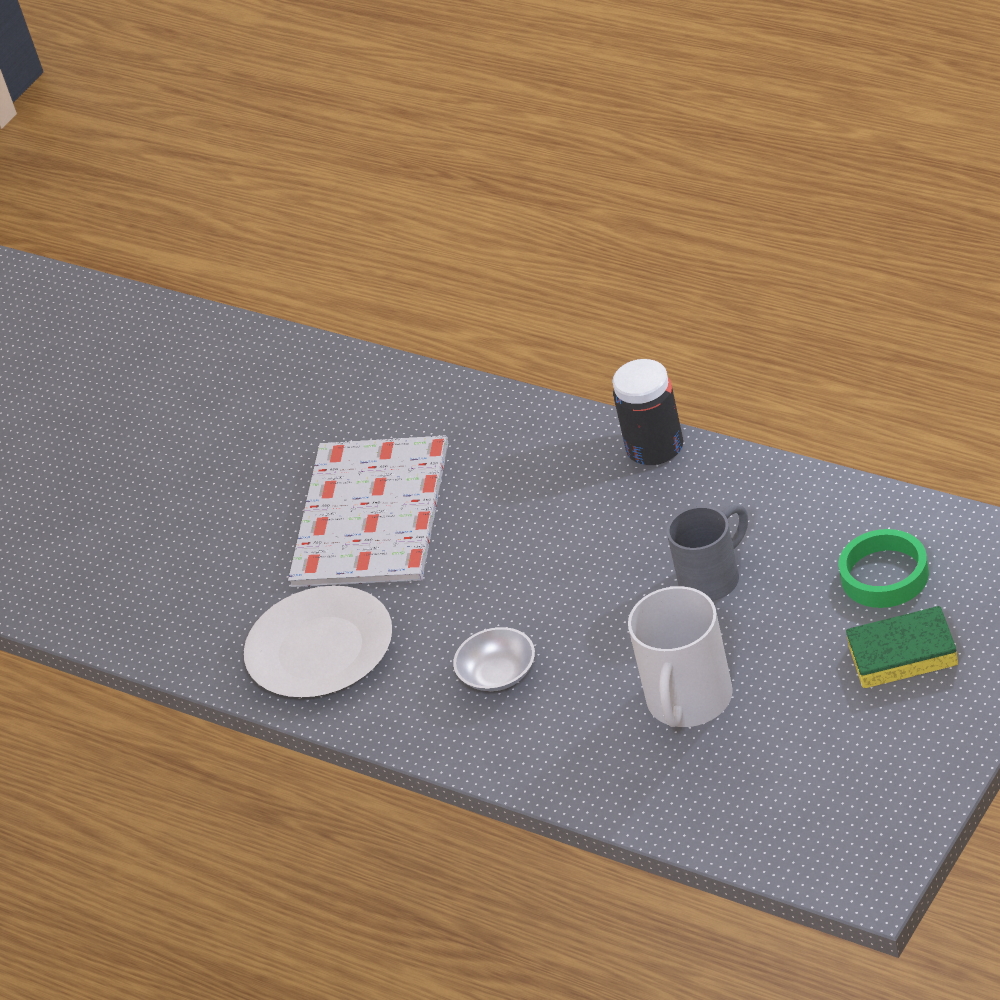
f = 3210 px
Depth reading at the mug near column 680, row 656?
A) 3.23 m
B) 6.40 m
A)
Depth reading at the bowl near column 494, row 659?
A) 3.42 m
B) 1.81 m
A)
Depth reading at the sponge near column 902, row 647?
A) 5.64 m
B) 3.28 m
B)
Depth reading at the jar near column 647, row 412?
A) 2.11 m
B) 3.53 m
B)
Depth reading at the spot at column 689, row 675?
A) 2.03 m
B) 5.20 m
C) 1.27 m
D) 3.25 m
D)
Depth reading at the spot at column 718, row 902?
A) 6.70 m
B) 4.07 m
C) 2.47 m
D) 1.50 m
B)
